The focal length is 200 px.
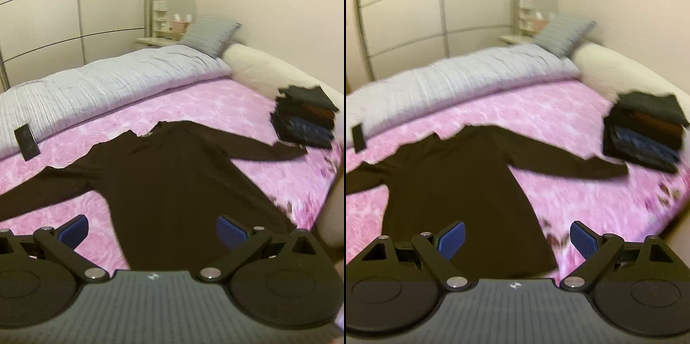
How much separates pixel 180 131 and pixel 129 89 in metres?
0.33

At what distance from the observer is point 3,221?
15.81 inches

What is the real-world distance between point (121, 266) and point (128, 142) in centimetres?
41.8

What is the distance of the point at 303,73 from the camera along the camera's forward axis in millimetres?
900

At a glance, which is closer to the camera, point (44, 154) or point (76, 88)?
point (44, 154)

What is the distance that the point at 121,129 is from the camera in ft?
2.42

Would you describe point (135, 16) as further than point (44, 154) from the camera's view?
Yes

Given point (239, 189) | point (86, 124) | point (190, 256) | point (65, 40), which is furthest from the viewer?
point (65, 40)

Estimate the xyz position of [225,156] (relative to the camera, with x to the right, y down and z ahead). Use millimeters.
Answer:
(181, -53, 649)

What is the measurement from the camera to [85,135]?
27.62 inches

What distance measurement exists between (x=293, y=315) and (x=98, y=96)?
892 mm

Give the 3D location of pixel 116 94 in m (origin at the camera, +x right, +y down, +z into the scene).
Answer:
(-0.242, -0.346, 0.808)

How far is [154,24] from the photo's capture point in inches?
66.54

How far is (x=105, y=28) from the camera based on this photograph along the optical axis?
1.53 meters

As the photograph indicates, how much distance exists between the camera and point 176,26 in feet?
4.79

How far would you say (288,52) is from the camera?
1.02 m

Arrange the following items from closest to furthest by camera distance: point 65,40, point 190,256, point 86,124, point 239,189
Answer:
1. point 190,256
2. point 239,189
3. point 86,124
4. point 65,40

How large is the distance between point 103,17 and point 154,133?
1684mm

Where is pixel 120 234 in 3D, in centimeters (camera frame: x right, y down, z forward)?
(-12.4, 15.1, 45.1)

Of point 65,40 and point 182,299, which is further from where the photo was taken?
point 65,40

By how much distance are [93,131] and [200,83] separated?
711mm

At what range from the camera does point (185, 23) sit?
1381 mm

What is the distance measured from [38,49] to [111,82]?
121.2 centimetres
